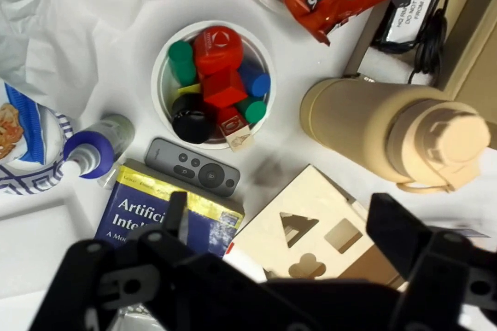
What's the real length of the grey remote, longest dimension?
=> Approx. 140 mm
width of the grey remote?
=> Approx. 46 mm
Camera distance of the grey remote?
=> Approx. 497 mm
